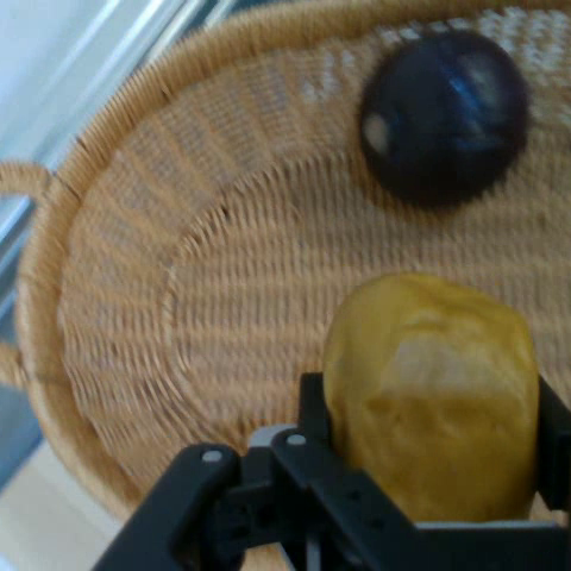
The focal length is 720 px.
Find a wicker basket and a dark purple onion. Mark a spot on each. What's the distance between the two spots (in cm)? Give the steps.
Wicker basket: at (143, 299), depth ≈ 38.3 cm
Dark purple onion: at (445, 115), depth ≈ 31.5 cm
Difference across the image ≈ 16.7 cm
Depth difference = 38.3 - 31.5 = 6.8 cm
Distance = √(difference across the image² + depth difference²) = √(16.7² + 6.8²) = 18.0 cm
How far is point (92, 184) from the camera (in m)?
0.362
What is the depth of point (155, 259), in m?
0.389
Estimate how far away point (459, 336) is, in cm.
15.2
